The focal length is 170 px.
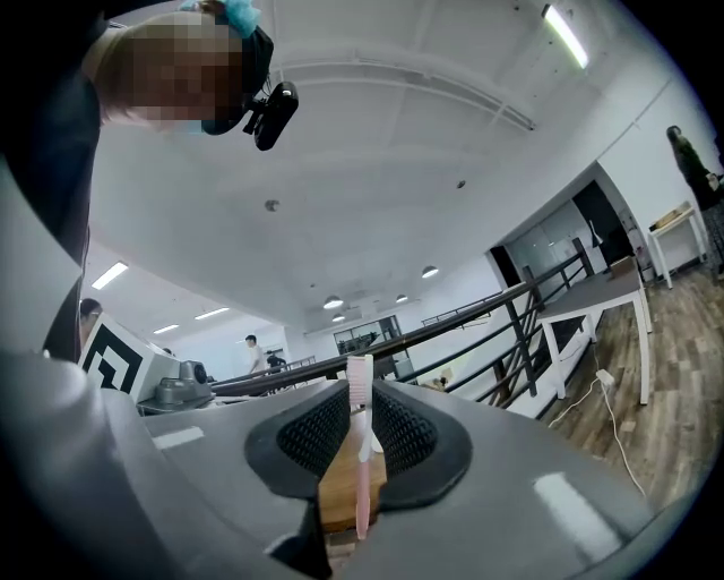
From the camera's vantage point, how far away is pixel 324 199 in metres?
2.749

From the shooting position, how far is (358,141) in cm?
192.8

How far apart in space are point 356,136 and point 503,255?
17.538 ft

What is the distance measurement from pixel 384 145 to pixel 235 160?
6.802ft

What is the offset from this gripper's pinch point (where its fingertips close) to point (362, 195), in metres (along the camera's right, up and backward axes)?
(-0.002, 1.880, -2.802)

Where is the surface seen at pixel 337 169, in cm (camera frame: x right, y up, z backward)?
(-39.1, 192.0, -227.9)

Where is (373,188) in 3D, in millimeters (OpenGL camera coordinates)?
(197, 1926, -2831)

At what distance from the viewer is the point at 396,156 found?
2315 millimetres

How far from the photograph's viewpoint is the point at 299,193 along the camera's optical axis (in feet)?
7.996

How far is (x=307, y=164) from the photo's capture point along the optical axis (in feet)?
6.719

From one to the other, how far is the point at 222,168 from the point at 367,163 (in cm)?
208.7

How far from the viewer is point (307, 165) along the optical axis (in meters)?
2.061

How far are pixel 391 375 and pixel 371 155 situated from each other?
8.358 metres

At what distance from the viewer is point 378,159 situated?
2288mm

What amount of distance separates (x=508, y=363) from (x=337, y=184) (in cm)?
425.1

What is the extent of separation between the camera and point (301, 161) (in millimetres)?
1969

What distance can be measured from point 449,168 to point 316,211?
8.992ft

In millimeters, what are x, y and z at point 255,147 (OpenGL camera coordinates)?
(-1346, 1826, -1532)

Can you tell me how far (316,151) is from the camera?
74.91 inches
